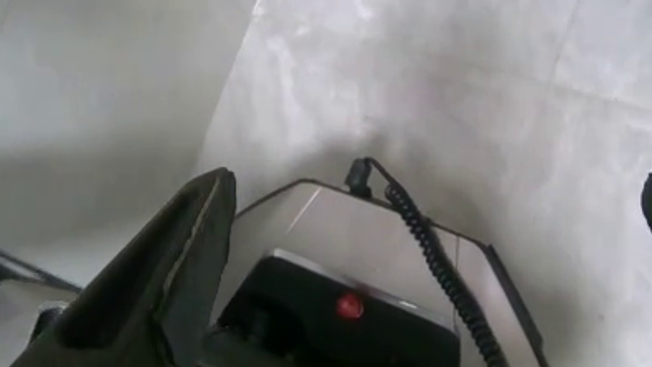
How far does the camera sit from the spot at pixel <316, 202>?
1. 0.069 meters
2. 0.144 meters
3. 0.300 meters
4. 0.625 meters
4
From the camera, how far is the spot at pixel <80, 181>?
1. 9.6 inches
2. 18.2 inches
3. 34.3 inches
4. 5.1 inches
3
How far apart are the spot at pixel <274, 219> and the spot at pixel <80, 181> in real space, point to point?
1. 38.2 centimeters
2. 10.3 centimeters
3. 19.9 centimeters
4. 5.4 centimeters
1
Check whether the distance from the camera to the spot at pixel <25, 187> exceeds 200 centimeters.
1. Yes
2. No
2
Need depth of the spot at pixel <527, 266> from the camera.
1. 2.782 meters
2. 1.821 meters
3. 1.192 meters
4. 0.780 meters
4
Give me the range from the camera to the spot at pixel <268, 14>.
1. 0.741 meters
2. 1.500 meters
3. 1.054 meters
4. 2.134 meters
3
